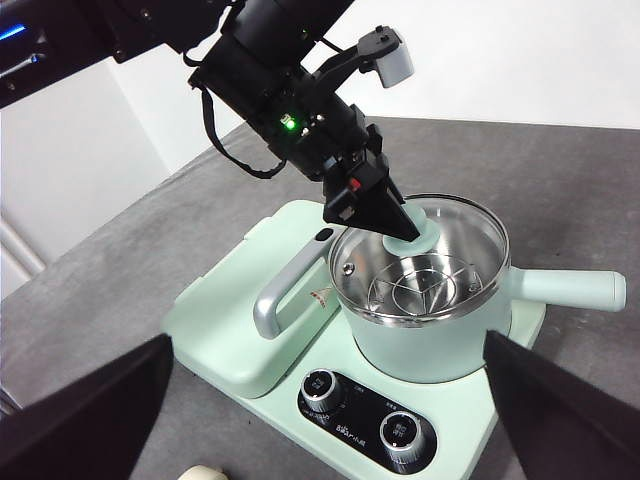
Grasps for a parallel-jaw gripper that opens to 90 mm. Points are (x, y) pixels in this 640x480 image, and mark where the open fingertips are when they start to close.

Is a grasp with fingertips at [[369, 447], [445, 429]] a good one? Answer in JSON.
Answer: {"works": true}

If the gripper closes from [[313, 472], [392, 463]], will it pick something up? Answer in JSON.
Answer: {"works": false, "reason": "finger_hits_object"}

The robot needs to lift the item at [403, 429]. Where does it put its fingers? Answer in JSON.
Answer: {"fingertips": [[371, 450], [443, 428]]}

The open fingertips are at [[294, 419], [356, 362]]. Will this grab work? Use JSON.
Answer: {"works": false, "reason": "blocked"}

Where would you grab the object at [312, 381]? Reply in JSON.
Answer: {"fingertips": [[298, 371], [358, 410]]}

